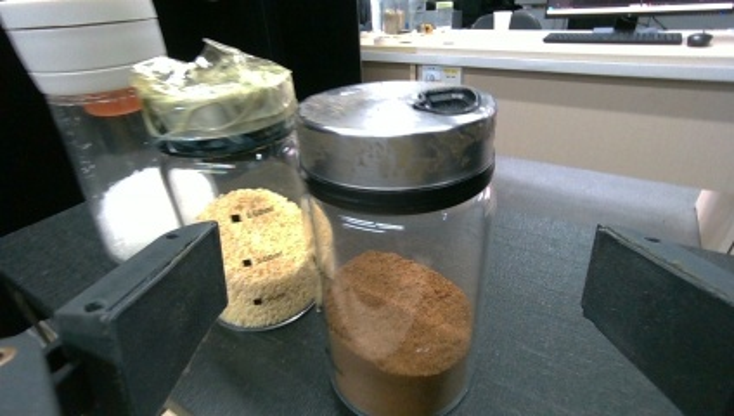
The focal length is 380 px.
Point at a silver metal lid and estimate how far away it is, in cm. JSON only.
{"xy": [395, 134], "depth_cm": 8.2}
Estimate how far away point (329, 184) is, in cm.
9.2
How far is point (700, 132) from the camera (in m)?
1.171
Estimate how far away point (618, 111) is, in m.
1.268
